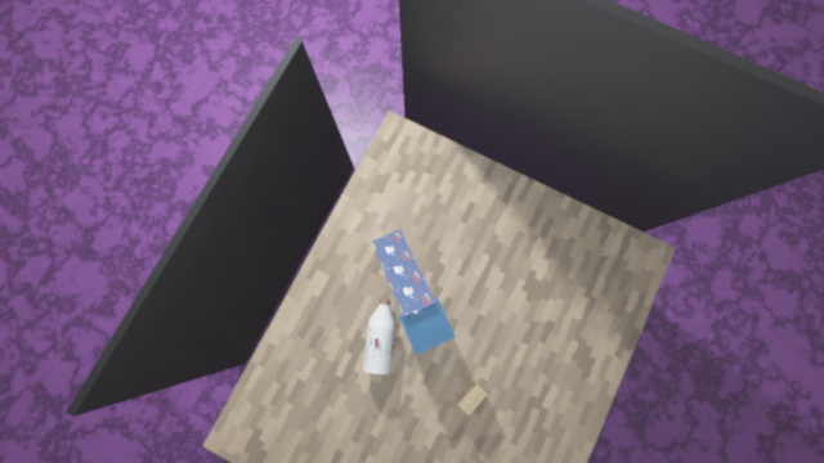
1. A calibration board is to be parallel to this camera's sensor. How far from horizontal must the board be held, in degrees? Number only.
10
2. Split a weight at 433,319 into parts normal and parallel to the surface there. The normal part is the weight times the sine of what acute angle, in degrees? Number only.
90
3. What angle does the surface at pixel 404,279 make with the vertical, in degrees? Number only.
60
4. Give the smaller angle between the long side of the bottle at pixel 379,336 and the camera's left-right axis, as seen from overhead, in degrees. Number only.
83
